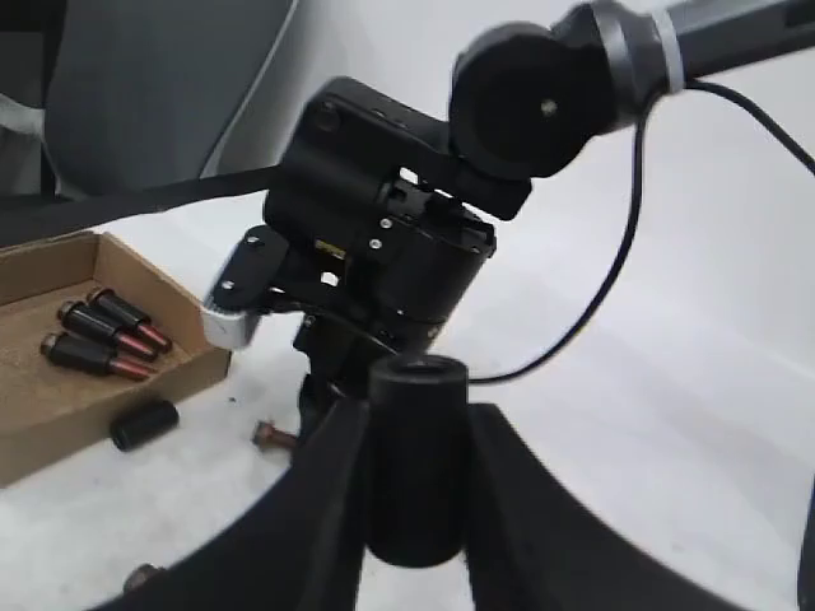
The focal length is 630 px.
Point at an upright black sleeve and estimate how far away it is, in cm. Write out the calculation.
Pixel: (414, 489)
Endpoints: (417, 357), (417, 568)
Span in the image = 568 - 357 = 211 px
True span: about 3.6 cm
Distance from the camera = focal length * true span / span in the image = 630 * 3.6 / 211 = 10.7 cm
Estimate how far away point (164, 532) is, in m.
0.326
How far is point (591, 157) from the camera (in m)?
0.740
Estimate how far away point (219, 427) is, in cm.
39.7
